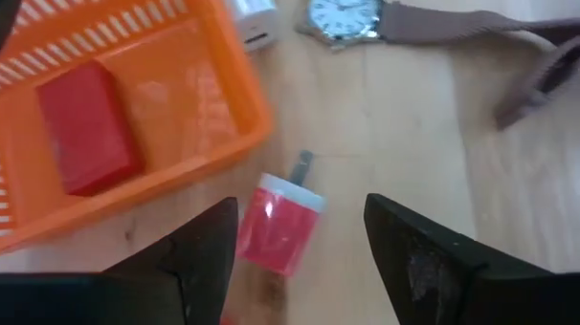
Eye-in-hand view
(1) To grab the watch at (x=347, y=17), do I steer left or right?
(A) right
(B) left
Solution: A
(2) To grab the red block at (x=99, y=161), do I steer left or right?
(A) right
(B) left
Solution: B
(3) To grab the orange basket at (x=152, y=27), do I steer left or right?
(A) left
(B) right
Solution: A
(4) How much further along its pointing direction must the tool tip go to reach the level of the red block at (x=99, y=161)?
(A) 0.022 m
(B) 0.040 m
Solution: B
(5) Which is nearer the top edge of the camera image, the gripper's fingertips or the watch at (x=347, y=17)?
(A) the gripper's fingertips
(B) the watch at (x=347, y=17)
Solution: B
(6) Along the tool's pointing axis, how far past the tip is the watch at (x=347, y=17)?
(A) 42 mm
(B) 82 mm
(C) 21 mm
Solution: B
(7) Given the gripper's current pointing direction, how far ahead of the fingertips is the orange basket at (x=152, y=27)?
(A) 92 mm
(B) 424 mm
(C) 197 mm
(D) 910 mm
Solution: A
